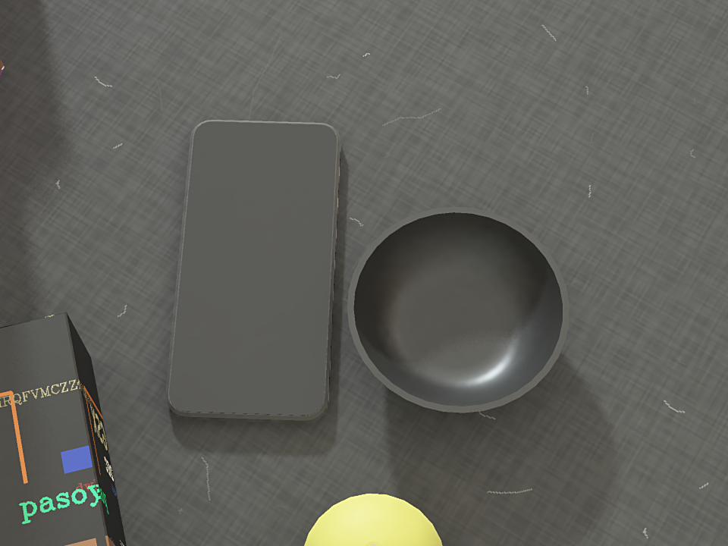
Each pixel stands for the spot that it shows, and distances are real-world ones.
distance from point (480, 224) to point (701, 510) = 16.6 cm
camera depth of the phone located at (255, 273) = 67.1 cm
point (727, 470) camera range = 64.0 cm
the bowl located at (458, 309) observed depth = 66.8 cm
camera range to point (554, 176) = 70.0 cm
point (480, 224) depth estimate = 66.3 cm
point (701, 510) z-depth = 63.2 cm
